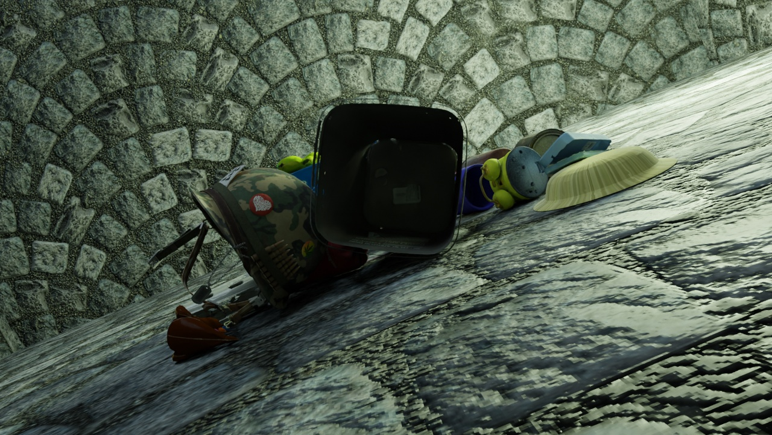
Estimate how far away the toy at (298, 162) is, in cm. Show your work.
Edges: (277, 166), (314, 160)
Actual span parallel to the image plane: about 7.9 cm
Span in pixels = sqrt((314 - 277)^2 + (166 - 160)^2) = 37 px
Focal length: about 550 px
Depth = focal length * actual span / span in pixels = 550 * 7.9 / 37 = 117.4 cm
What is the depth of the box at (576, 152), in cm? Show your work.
Edges: (539, 169), (608, 137)
Actual span parallel to the image plane: about 11.7 cm
Span in pixels = sqrt((608 - 539)^2 + (169 - 137)^2) = 76 px
Depth = focal length * actual span / span in pixels = 550 * 11.7 / 76 = 84.7 cm
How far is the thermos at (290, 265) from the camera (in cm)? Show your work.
Edges: (250, 269), (367, 255)
Actual span parallel to the image plane: about 19.5 cm
Span in pixels = sqrt((367 - 250)^2 + (269 - 255)^2) = 118 px
Depth = focal length * actual span / span in pixels = 550 * 19.5 / 118 = 90.9 cm
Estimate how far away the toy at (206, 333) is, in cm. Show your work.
Edges: (166, 338), (237, 338)
Actual span parallel to the image plane: about 9.1 cm
Span in pixels = 237 - 166 = 71 px
Depth = focal length * actual span / span in pixels = 550 * 9.1 / 71 = 70.5 cm
